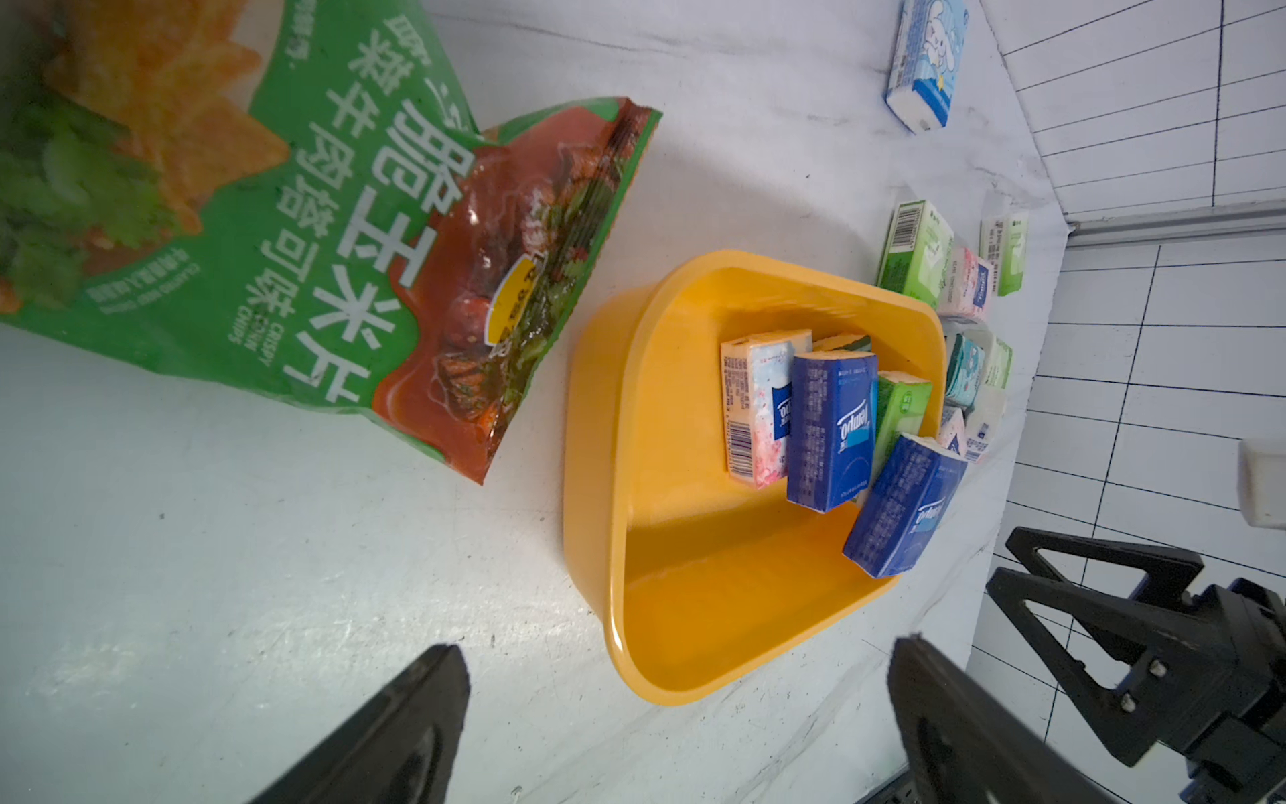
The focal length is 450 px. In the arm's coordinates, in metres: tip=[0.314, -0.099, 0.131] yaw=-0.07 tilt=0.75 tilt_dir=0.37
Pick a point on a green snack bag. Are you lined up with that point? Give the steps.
Green snack bag: pixel (313, 208)
Going straight down, the gripper lands at: (481, 499)
Offset right in the picture: about -0.047 m
Offset up in the picture: about 0.089 m
Picture right, in the arm's axes = (cos(yaw), sin(yaw)) = (cos(-0.07), sin(-0.07)) = (0.998, -0.070)
Picture up, in the arm's axes = (-sin(yaw), cos(yaw)) = (0.070, 0.998)
Move = offset right * picture right + offset up * picture up = -0.047 * (0.998, -0.070) + 0.089 * (0.070, 0.998) = (-0.041, 0.092) m
Goal = tip + move = (0.314, -0.099) + (-0.041, 0.092) = (0.273, -0.007) m
Distance to move = sqrt((-0.041)^2 + 0.092^2) = 0.101 m
Lined up (within 0.02 m)? 0.101 >= 0.02, so no
